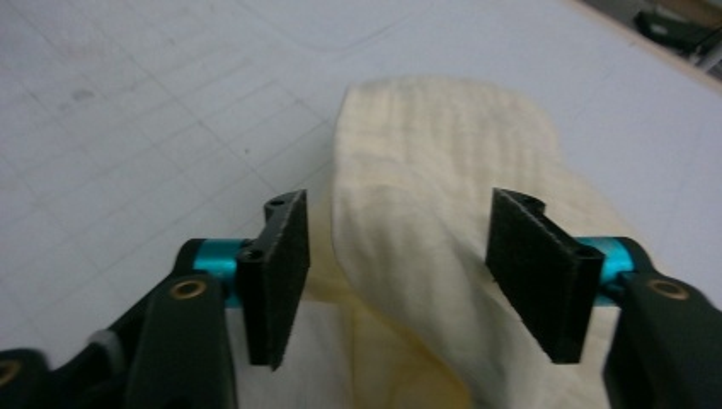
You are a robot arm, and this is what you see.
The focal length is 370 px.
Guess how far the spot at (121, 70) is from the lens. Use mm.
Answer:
approx. 188 millimeters
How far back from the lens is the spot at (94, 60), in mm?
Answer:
approx. 188 millimeters
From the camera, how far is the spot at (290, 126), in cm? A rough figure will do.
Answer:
approx. 19 centimeters
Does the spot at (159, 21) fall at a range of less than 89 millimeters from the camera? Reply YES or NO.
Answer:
NO
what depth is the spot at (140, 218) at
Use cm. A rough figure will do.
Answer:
approx. 15 centimeters
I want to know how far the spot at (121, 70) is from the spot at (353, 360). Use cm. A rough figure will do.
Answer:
approx. 18 centimeters
